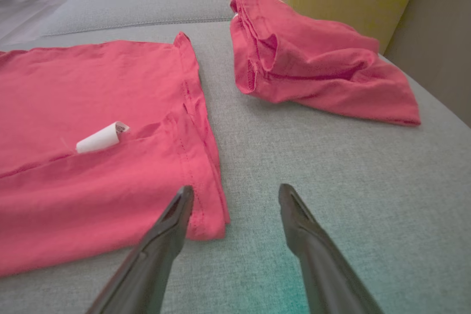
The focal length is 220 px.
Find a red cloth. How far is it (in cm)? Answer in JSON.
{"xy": [308, 62], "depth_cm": 15.8}
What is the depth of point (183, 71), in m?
0.20
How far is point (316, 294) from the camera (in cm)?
6.3
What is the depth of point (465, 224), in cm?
13.1
